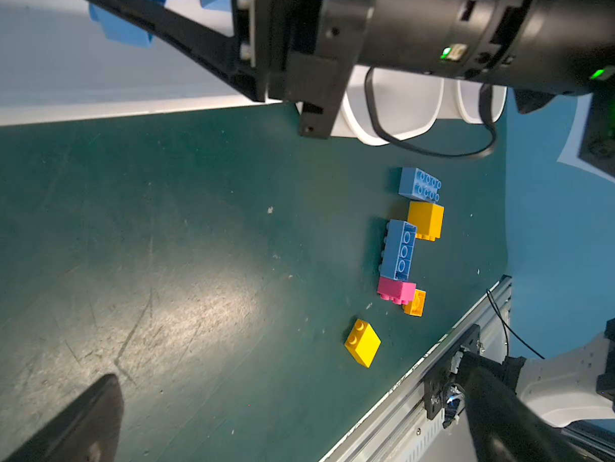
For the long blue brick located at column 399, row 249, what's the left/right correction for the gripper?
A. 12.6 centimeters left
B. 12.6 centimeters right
B

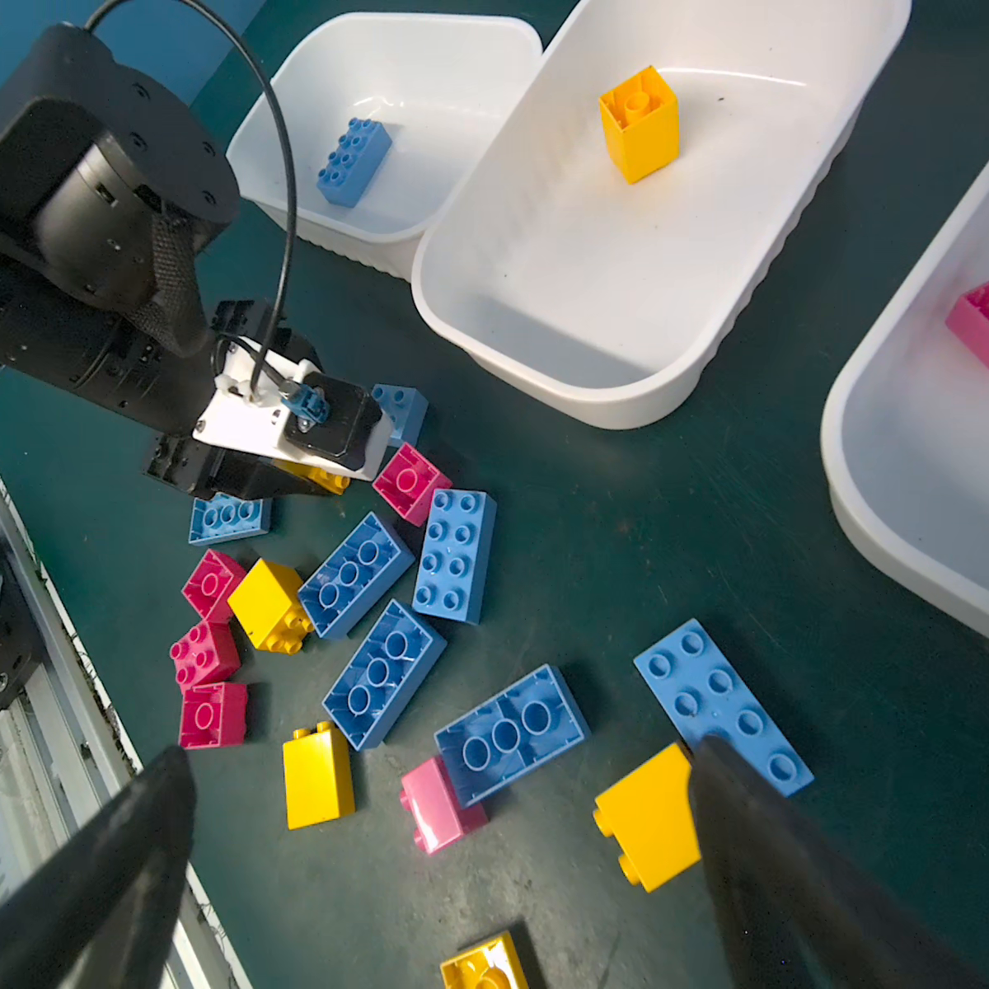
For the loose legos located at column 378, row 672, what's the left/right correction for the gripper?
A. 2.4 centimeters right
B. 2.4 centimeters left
B

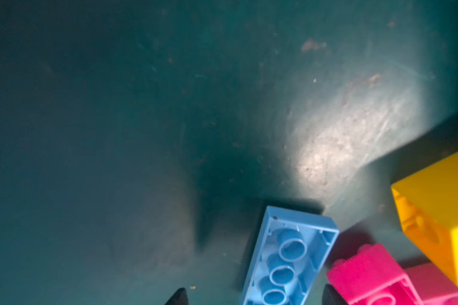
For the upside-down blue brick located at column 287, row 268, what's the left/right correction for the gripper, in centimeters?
1.8 centimeters right.

